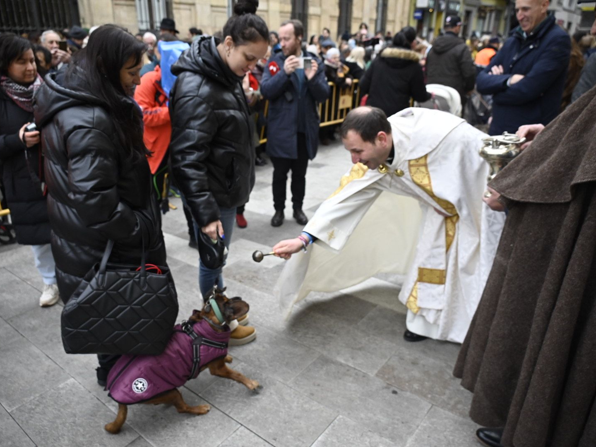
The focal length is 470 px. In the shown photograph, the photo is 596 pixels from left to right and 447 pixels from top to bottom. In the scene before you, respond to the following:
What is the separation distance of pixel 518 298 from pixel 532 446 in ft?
1.77

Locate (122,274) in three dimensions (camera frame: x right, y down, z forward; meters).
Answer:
(-0.75, 0.22, 1.99)

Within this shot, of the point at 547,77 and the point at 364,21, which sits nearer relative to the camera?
the point at 547,77

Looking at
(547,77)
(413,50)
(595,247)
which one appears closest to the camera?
(595,247)

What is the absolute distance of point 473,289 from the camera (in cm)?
283

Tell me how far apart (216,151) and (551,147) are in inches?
62.9

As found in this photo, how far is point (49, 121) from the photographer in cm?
193

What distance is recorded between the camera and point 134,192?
2.08 m

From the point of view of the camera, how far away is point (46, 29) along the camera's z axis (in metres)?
10.5

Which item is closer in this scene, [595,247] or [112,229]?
[595,247]

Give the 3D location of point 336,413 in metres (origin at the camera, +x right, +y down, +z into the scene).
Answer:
(0.20, 0.97, 2.40)

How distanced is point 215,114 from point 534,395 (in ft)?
6.20

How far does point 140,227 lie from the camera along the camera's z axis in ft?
6.75

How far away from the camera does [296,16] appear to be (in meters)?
18.5

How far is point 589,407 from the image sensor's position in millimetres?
1662

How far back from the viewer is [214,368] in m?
2.39

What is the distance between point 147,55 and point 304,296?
20.5 ft

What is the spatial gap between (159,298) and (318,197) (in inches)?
155

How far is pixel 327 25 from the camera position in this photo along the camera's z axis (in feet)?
66.7

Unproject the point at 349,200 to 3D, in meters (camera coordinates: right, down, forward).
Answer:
(0.30, -0.13, 2.77)

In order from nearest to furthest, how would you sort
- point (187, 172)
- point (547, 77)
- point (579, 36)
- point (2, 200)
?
point (187, 172) < point (547, 77) < point (2, 200) < point (579, 36)

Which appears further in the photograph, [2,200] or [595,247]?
[2,200]

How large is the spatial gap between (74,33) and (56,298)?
5.81m
